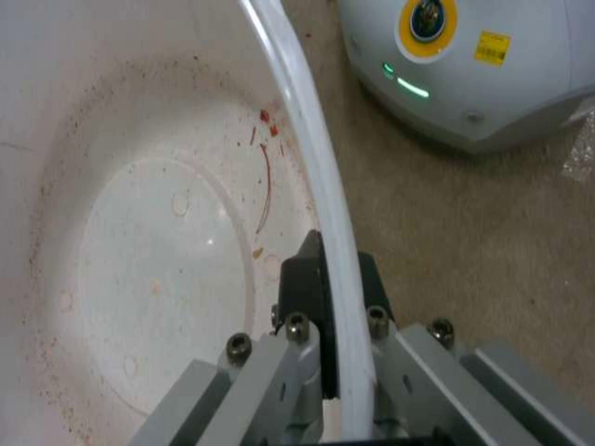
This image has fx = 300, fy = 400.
**Question:** Estimate the distance that separates pixel 563,158 and pixel 537,147. Give it in centimetres.
**Answer:** 4.8 cm

**Question:** Pixel 51,247 is how far from pixel 176,175 (centimetres)?
**Answer:** 8.9 cm

**Question:** Which one is less deep in the scene, pixel 537,147 or pixel 67,175?
**Answer:** Pixel 67,175

**Question:** how far is it pixel 67,175 to pixel 550,42
Give it in centimetres.
**Answer:** 57.1 cm

**Question:** Which one is farther, camera-wise: pixel 51,247 or pixel 563,158?
**Answer:** Pixel 563,158

**Question:** Which one is less deep in the scene, pixel 176,175 or pixel 423,243?
**Answer:** Pixel 176,175

